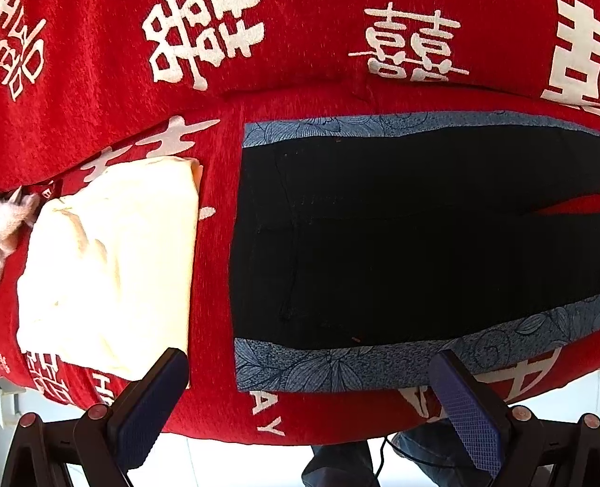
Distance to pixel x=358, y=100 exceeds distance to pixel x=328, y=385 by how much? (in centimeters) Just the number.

16.9

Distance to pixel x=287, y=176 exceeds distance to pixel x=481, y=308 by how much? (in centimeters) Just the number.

10.1

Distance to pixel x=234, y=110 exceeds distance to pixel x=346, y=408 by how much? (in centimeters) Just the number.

18.2

